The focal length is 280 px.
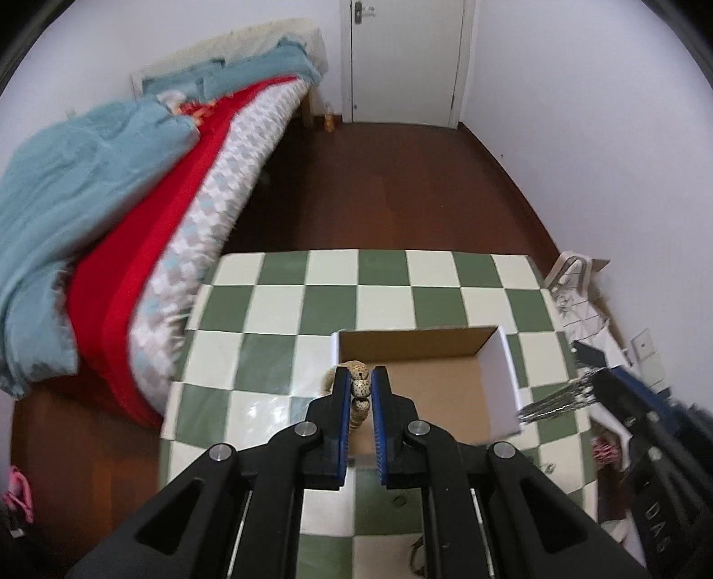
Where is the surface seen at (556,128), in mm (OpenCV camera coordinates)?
(858, -710, 814)

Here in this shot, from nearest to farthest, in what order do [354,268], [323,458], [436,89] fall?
[323,458]
[354,268]
[436,89]

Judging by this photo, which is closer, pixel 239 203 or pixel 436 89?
pixel 239 203

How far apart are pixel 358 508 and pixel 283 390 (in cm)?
15.7

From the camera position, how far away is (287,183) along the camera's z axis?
133.4cm

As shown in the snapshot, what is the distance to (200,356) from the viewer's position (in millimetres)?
317

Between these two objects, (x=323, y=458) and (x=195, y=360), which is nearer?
(x=323, y=458)

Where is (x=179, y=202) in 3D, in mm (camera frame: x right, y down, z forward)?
(-367, -186, 471)

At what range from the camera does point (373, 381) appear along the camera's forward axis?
108 mm

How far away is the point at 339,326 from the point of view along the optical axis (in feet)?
1.140

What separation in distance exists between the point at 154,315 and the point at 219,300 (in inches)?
4.42

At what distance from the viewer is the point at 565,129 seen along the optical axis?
75.6cm

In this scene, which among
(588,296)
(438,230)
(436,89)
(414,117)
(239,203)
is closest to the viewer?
(239,203)

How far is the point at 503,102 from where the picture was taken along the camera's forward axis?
3.874 feet

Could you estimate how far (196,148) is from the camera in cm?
61.5

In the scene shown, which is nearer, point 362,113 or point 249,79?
point 249,79

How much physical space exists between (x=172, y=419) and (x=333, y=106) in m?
2.181

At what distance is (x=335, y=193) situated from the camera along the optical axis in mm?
1267

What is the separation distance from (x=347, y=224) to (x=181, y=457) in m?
1.023

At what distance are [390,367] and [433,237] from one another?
2.893ft

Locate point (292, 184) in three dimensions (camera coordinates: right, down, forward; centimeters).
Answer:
(-32.7, -54.4, 132.9)

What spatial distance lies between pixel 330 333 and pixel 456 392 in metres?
0.170

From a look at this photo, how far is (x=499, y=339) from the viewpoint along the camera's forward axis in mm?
262
